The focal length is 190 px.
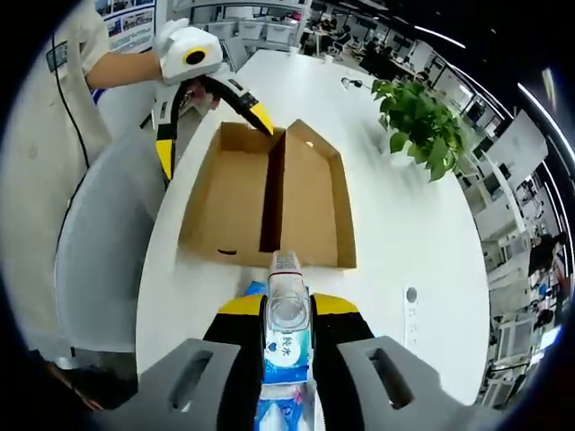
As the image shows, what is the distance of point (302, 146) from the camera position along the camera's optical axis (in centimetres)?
41.9

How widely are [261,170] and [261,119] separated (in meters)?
0.220

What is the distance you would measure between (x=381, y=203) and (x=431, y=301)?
0.315 meters

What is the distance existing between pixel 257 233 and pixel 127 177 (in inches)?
11.90

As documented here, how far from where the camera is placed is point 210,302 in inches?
11.25

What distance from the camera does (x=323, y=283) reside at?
0.344 meters

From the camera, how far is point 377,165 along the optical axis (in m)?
0.552

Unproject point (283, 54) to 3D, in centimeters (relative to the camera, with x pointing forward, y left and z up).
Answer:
(106.6, 3.9, 119.9)

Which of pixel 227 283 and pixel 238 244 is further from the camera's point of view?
pixel 238 244

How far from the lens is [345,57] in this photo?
3.648 meters

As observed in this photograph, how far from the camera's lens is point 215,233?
1.138 ft

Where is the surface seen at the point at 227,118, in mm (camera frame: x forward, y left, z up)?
(528, 194, 300)

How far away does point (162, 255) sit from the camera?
30.3 cm

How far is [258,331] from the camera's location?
69 mm

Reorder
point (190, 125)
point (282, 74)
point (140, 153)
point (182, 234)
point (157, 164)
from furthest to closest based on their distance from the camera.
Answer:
point (190, 125) > point (282, 74) > point (157, 164) > point (140, 153) > point (182, 234)

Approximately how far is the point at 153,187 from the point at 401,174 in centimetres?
73.2

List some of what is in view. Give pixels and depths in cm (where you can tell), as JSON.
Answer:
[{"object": "mesh chair", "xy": [99, 261]}, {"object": "open shoe box", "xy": [265, 197], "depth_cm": 40.7}]

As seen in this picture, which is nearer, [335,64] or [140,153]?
[140,153]
